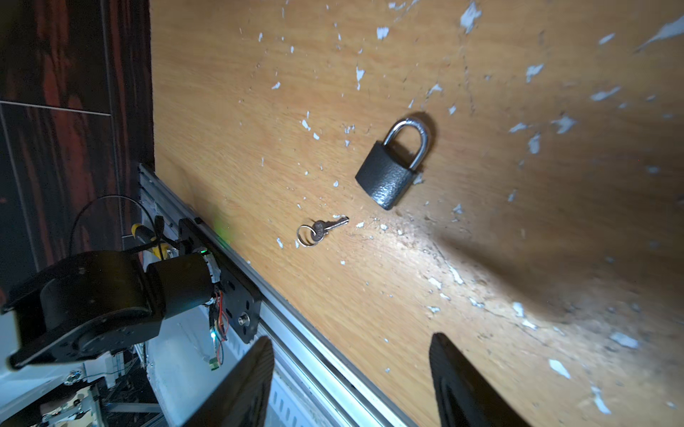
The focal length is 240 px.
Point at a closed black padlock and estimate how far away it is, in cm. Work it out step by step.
Position in the image: (389, 177)
Edges: (372, 147), (417, 173)
Apparent size = sqrt((417 - 372)^2 + (173 - 147)^2) = 52 px
True size ≈ 3.1 cm
Distance = focal length * true size / apparent size = 240 * 3.1 / 52 = 14.3 cm
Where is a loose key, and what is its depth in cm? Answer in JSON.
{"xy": [323, 226], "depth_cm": 19.8}
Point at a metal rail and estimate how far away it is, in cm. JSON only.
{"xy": [296, 333], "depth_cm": 24.0}
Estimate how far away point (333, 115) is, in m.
0.18
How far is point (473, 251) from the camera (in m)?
0.13
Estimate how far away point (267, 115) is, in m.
0.23
